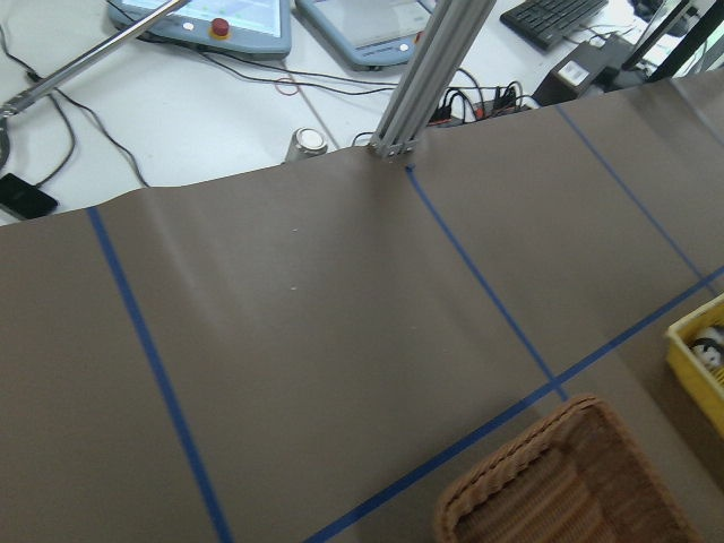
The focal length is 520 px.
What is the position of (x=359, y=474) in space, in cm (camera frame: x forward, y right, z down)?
(49.9, -0.3, 19.1)

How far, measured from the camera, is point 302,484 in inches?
18.80

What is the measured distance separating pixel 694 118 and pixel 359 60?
746 mm

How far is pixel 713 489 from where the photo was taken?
63.1cm

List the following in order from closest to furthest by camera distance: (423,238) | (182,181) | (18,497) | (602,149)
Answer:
(18,497) → (423,238) → (182,181) → (602,149)

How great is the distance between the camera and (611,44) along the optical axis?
4.207 feet

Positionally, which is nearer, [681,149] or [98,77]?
[98,77]

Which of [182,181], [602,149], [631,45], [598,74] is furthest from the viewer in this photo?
[631,45]

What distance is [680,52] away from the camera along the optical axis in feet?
3.93

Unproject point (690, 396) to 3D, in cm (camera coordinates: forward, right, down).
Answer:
(69.7, 43.8, 16.4)

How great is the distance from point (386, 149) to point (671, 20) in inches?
27.60

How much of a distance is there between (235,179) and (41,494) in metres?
0.38

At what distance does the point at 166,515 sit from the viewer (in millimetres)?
429

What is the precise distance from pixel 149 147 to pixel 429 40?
1.364 ft

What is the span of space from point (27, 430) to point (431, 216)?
1.672 feet

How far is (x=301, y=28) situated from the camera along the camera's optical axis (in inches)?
39.85

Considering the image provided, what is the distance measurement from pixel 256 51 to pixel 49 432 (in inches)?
27.53

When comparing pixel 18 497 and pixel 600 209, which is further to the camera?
pixel 600 209

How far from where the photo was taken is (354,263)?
0.63 metres

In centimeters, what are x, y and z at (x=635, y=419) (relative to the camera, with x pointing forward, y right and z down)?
(64.7, 33.7, 17.9)

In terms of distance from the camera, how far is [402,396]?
557 millimetres

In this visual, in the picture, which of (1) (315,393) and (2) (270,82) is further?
(2) (270,82)

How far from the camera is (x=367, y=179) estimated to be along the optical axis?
708 millimetres
